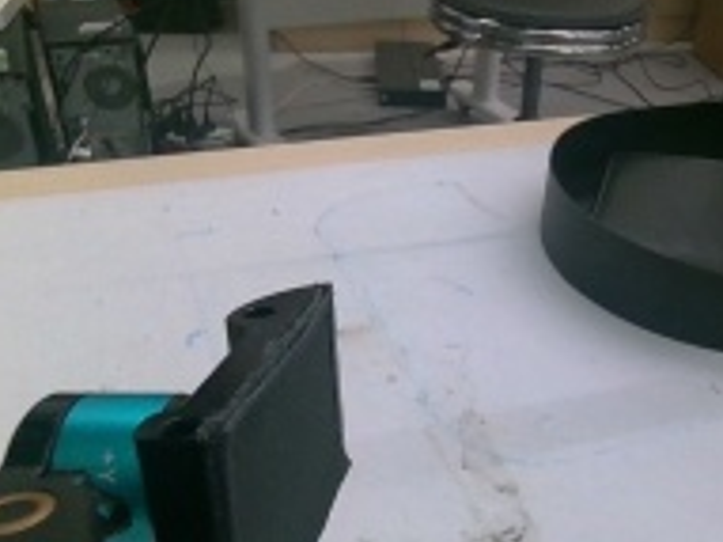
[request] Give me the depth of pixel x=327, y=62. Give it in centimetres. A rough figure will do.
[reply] Roughly 255 centimetres.
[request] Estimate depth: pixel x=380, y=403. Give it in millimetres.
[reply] Roughly 253 millimetres.
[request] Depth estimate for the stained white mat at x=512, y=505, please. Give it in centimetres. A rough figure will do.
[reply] Roughly 22 centimetres.
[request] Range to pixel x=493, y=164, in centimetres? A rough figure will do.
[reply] Roughly 40 centimetres.
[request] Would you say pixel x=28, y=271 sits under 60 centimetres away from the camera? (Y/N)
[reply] Y.
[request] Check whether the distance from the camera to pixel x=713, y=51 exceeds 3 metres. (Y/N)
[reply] N.
